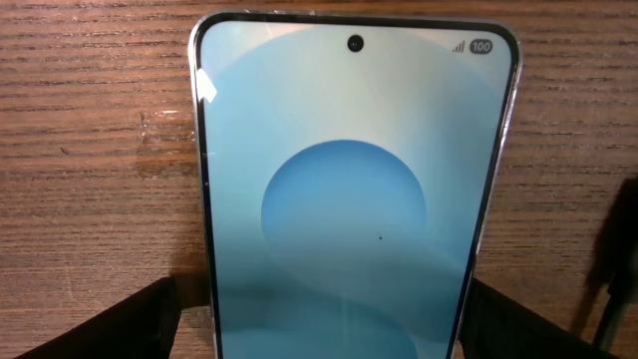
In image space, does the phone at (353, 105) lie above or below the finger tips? Above.
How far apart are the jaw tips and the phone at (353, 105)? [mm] 56 millimeters.
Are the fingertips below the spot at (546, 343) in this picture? No.
